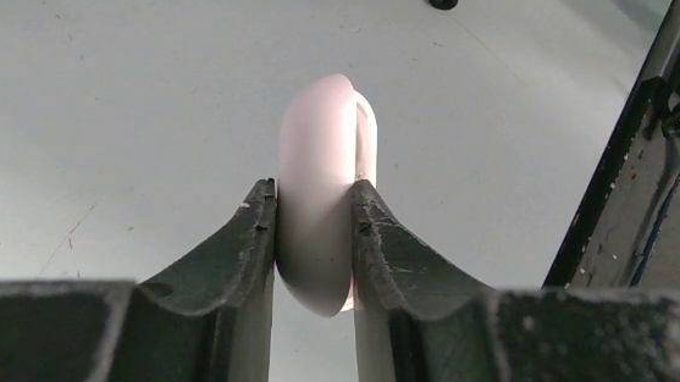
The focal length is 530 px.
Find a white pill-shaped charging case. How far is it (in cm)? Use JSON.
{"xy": [329, 128], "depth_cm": 13.7}
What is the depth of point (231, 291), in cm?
7.6
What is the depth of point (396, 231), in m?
0.105
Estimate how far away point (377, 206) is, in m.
0.123
